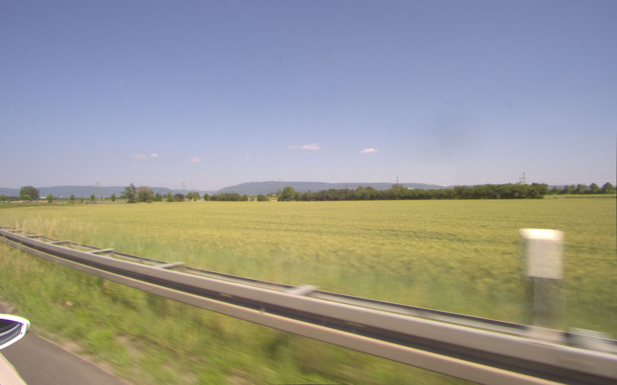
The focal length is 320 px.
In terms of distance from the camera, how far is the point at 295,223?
2787 cm

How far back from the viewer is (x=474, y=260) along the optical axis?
29.8 ft

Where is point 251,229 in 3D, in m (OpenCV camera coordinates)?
(-4.12, 2.16, 22.79)

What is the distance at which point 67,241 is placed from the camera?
624cm

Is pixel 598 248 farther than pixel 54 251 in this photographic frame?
Yes

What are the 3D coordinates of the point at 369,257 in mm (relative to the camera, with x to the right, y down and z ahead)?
(1907, 1780, 9876)

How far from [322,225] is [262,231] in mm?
7074

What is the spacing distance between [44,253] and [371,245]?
33.6 ft

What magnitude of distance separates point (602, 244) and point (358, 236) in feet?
36.7

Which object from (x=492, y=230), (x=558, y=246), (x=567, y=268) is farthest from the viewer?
(x=492, y=230)

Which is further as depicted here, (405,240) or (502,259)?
(405,240)

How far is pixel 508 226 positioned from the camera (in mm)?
21992

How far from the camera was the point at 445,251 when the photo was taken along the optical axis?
11578 mm

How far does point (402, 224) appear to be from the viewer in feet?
80.6

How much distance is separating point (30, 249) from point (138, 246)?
220cm

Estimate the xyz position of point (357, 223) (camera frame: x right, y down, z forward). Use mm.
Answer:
(4030, 2005, 25973)

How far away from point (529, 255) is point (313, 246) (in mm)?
7492

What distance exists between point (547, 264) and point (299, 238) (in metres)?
9.51

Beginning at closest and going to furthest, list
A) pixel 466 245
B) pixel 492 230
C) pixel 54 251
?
1. pixel 54 251
2. pixel 466 245
3. pixel 492 230

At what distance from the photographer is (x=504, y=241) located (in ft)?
50.0

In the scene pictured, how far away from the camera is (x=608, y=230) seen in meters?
19.9

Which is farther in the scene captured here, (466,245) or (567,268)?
(466,245)

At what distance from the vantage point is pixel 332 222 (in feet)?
90.8
